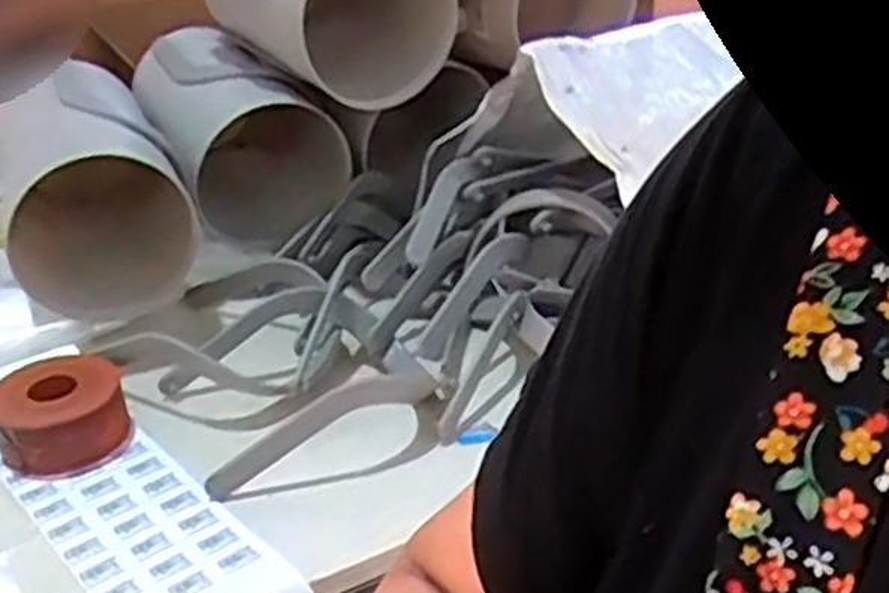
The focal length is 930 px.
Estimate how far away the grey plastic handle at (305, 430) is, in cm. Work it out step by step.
Opposite edges: (205, 482), (426, 372)
Physical size ≈ 17.8 cm
Size in pixels = √((426 - 205)² + (482 - 372)²) = 247 px
Distance from the camera = focal length × physical size / size in pixels = 930 × 17.8 / 247 = 67.0 cm
